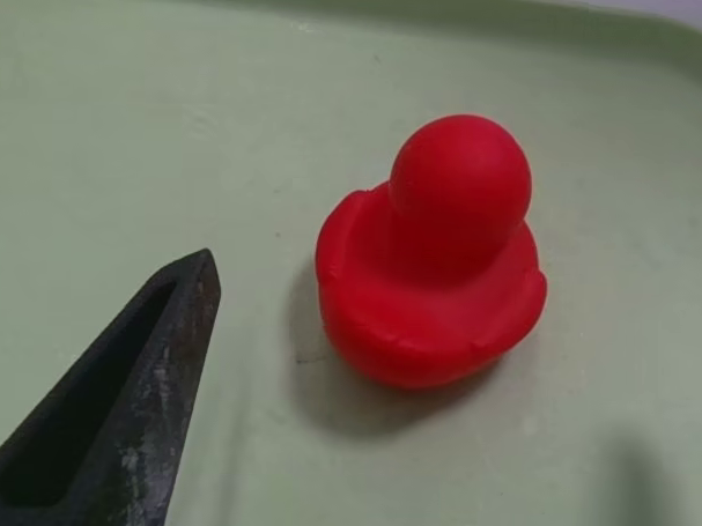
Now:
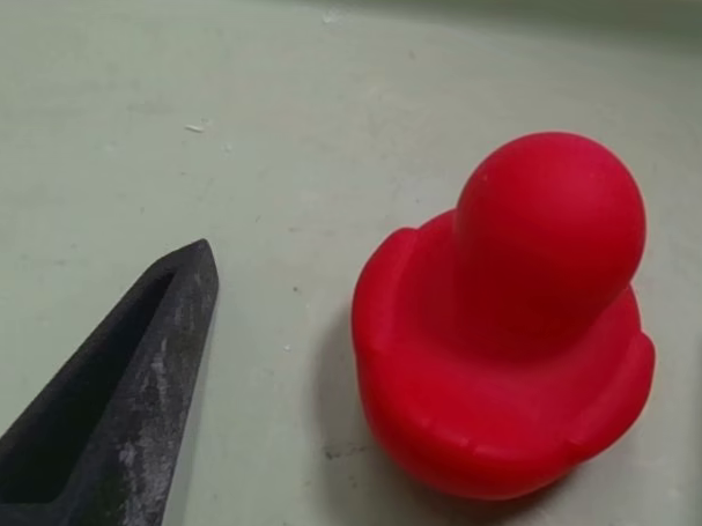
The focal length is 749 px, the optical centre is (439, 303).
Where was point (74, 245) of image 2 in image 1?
[102, 205]
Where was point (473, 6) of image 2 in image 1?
[425, 17]
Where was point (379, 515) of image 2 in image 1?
[337, 406]
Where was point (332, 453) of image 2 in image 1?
[302, 361]
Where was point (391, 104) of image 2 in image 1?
[355, 97]
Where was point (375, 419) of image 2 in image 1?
[332, 327]
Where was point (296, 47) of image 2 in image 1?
[278, 50]
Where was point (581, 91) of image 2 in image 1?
[511, 88]
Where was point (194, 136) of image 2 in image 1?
[196, 121]
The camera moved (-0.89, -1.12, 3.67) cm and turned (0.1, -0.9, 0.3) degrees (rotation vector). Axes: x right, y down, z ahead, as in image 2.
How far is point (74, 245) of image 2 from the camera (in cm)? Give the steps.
Match in image 1: (102, 205)
Lens distortion: small
With the camera's turn undone = (102, 205) rotated by (-0.1, 0.9, -0.3) degrees = (116, 209)
Parallax in x = 116 - 74 = 42 px
Pixels from centre = 116 - 439 = -323 px
Depth = (focal length * move right - pixels from centre * move ahead) / parallax = (749 * (-0.89) - (-323) * 3.67) / 42 = (-666.61 - (-1185.41)) / 42 = 518.8 / 42 = 12.4 cm
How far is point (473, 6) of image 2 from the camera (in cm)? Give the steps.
Match in image 1: (425, 17)
Lens distortion: small
With the camera's turn undone = (425, 17) rotated by (-0.1, 0.9, -0.3) degrees = (435, 19)
Parallax in x = 435 - 473 = -38 px
Pixels from centre = 435 - 439 = -4 px
Depth = (focal length * move right - pixels from centre * move ahead) / parallax = (749 * (-0.89) - (-4) * 3.67) / (-38) = (-666.61 - (-14.68)) / (-38) = -651.93 / (-38) = 17.2 cm
